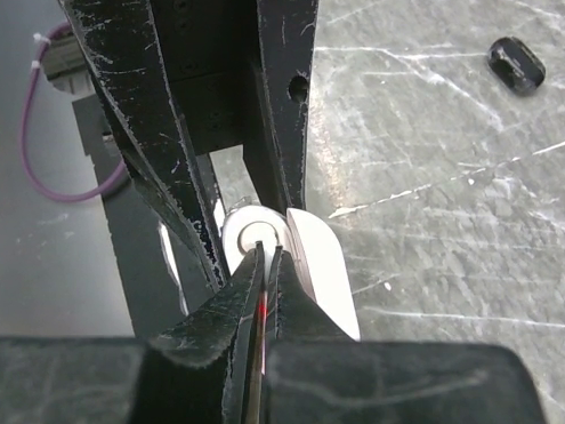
[request] Relative to the camera, is pixel 215,254 farther off than pixel 338,129?
[reply] No.
[request] What's the straight distance from pixel 518,367 over to pixel 161,199? [m]
[reply] 0.171 metres.
[request] Would you say pixel 373,302 is behind pixel 518,367, depth-wise, from the camera's view?
[reply] Yes.
[request] Okay, pixel 182,210 versus pixel 161,199: which one's closer to the camera?
[reply] Pixel 182,210.
[request] What's the depth of pixel 46,326 in this frame? [m]
[reply] 0.443 metres.
